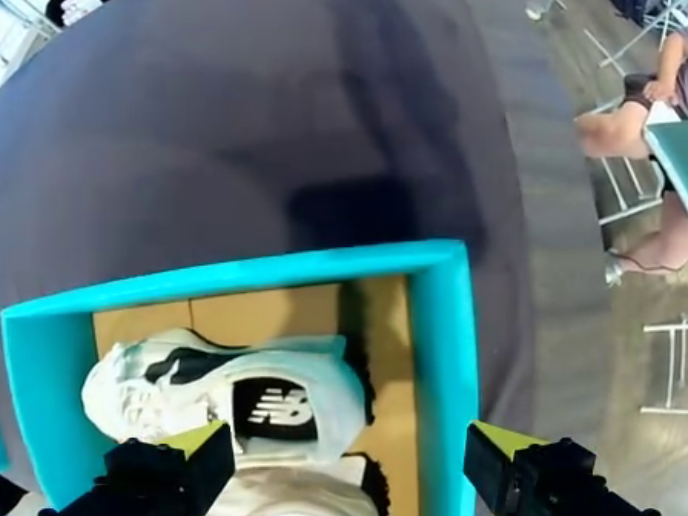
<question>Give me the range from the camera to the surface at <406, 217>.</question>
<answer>approximately 0.300 m</answer>
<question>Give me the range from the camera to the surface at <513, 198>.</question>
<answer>approximately 0.300 m</answer>
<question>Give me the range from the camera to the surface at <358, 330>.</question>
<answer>approximately 0.283 m</answer>
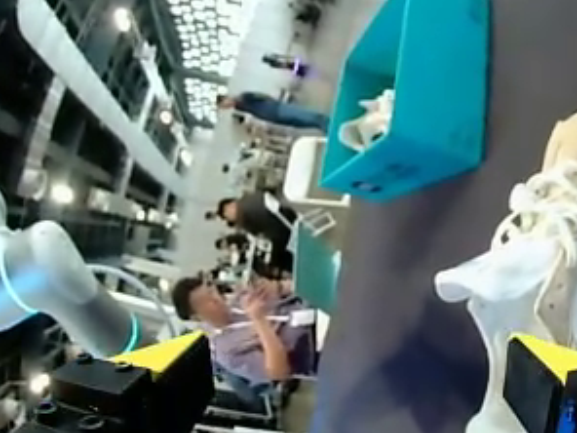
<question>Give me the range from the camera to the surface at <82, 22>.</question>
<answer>approximately 5.214 m</answer>
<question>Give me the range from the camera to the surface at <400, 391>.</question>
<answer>approximately 0.580 m</answer>
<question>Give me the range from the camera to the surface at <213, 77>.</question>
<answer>approximately 7.306 m</answer>
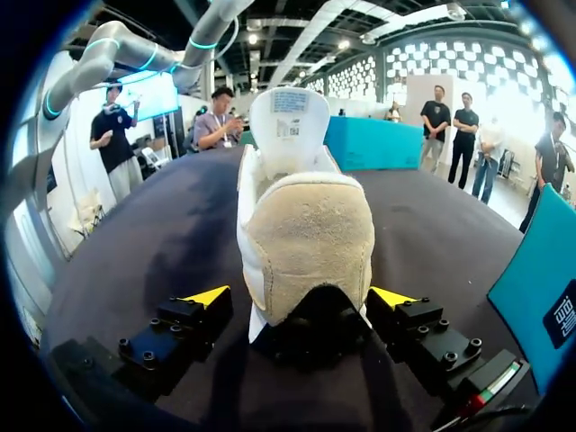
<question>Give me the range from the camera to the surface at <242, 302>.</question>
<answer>approximately 0.151 m</answer>
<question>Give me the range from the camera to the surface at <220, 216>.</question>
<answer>approximately 0.279 m</answer>
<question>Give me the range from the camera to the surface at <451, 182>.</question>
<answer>approximately 2.466 m</answer>
